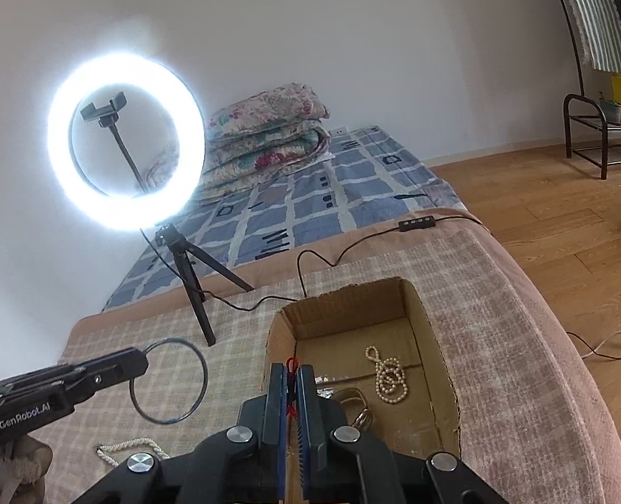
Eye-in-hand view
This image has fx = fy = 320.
### If you measured straight from the surface at x=130, y=111 to the surface at x=435, y=395 with a ruler, what would you get? (Unit: cm)
153.5 cm

### Of the surface at x=435, y=395 and the surface at x=212, y=321, which sits deeper in the scene?
The surface at x=212, y=321

### Is the surface at x=166, y=43 out past 78 cm from the camera? Answer yes or no.
Yes

